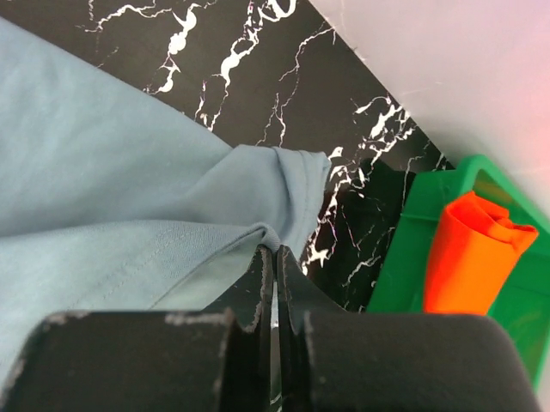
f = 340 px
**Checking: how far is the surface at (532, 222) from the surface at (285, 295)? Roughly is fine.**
35 centimetres.

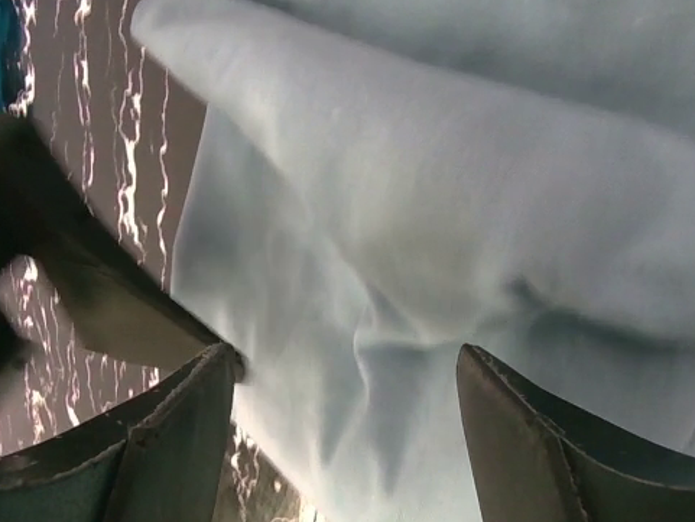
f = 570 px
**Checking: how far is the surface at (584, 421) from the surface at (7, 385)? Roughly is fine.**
22 centimetres.

